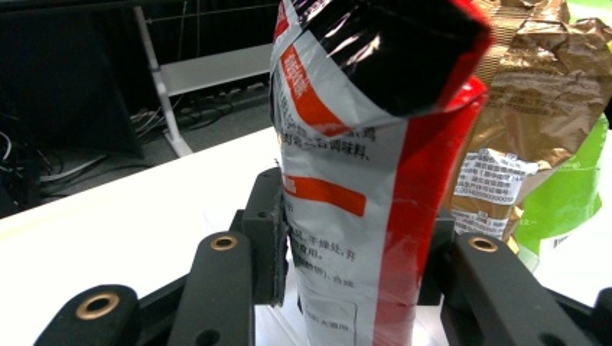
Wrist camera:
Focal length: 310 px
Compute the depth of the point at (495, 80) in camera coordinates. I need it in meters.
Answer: 0.126 meters
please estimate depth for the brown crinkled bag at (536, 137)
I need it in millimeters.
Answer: 133 millimeters
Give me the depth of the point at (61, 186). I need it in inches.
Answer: 53.3 inches
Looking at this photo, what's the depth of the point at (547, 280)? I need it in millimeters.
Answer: 234 millimeters
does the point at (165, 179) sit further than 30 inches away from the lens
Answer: nope
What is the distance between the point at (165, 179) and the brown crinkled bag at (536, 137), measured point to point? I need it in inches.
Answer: 13.2 inches
